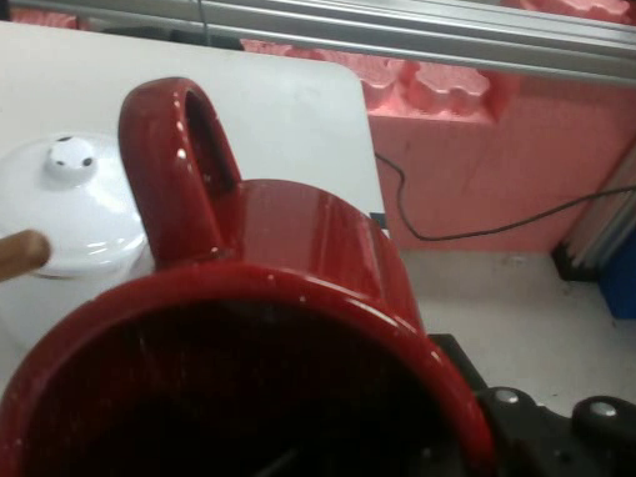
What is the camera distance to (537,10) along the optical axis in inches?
45.24

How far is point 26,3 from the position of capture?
35.31 inches

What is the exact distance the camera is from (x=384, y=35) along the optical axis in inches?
38.81

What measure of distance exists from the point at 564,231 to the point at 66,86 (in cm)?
109.3

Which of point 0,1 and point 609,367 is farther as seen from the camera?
point 609,367

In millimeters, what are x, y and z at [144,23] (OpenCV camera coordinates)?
(-214, -266, 930)

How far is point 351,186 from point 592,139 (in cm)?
76.9

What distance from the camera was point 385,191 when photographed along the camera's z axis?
1.303m

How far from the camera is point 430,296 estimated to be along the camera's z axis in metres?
1.405

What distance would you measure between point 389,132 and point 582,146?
1.135 ft

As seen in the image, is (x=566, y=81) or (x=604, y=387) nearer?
(x=566, y=81)

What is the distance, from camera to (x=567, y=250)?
4.938 feet

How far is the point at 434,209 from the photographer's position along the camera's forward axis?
1.359 m

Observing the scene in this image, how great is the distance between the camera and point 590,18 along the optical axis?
1.117m

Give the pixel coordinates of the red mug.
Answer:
(275, 351)

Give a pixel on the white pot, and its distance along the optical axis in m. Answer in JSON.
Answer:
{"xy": [55, 220], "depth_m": 0.406}

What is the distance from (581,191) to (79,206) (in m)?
1.152

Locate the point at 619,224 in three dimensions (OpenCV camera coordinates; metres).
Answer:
(0.552, -0.026, 1.410)
